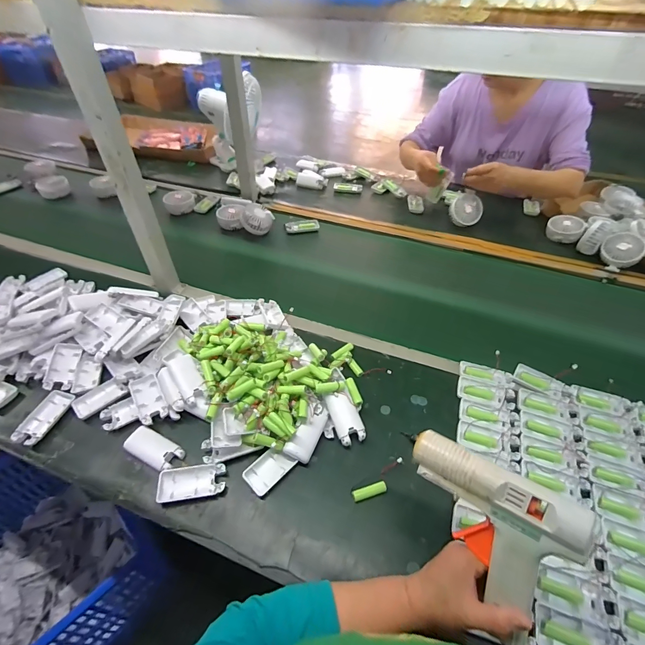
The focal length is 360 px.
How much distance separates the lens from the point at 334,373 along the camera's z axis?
0.65m

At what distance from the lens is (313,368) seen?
640mm

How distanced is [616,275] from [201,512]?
1089 millimetres

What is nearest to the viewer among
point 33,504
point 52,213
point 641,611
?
point 641,611

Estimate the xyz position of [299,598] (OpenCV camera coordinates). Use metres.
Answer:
(-0.027, 0.320, 0.412)

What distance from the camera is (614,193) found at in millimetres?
1094

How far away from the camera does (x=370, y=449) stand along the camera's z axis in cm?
58.2

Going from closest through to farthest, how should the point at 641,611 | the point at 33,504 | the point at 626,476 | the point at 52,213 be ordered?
the point at 641,611, the point at 626,476, the point at 33,504, the point at 52,213

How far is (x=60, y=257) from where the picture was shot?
1100 mm

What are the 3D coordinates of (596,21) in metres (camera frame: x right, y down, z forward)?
(0.268, -0.294, 0.348)

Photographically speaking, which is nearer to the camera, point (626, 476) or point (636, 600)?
point (636, 600)

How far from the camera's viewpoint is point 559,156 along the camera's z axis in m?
1.07

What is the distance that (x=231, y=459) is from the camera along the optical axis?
1.836 feet

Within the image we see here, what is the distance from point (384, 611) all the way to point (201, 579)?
3.541 feet

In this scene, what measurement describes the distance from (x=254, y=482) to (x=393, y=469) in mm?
216

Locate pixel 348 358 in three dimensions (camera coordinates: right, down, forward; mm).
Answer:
(49, 69, 685)

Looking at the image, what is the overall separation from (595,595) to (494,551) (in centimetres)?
21.4

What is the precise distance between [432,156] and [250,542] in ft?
3.49

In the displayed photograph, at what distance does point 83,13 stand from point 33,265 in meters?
0.85

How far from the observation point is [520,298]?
1.08 metres

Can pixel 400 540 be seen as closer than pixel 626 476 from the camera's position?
Yes

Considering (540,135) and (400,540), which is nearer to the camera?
(400,540)

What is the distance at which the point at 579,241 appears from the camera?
97.5 cm
